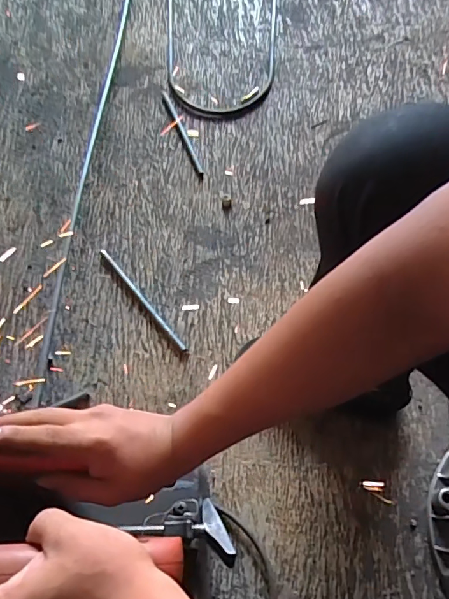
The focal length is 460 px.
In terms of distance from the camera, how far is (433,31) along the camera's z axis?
1.095m

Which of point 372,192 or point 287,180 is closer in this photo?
point 372,192

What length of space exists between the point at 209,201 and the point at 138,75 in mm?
399

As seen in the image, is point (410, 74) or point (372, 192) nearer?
point (372, 192)

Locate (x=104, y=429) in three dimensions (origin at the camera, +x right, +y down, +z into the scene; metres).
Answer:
(-0.093, 0.102, 0.353)

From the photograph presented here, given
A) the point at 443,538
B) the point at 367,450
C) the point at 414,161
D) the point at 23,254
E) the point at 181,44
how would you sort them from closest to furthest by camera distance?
1. the point at 414,161
2. the point at 443,538
3. the point at 367,450
4. the point at 23,254
5. the point at 181,44

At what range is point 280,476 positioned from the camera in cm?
65.3

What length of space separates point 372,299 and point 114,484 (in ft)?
0.802

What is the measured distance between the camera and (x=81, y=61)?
110.4 centimetres

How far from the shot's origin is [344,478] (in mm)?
645

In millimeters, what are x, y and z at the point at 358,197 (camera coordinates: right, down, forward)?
(86, -64, 297)

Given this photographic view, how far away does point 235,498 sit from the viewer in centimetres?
64.1

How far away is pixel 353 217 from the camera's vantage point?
298 millimetres

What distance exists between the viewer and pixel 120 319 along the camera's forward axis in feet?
2.582

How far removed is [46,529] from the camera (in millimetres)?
277

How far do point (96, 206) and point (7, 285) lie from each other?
22.1cm

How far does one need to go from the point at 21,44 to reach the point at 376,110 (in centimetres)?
84.1

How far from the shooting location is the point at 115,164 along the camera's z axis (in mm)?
952

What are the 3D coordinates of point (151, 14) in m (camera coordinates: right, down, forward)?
(-0.180, -0.699, 1.189)

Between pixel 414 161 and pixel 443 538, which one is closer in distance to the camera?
pixel 414 161

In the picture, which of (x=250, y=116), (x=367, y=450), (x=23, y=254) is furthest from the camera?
(x=250, y=116)

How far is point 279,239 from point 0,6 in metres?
0.996

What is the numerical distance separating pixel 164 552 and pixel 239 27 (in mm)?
1170
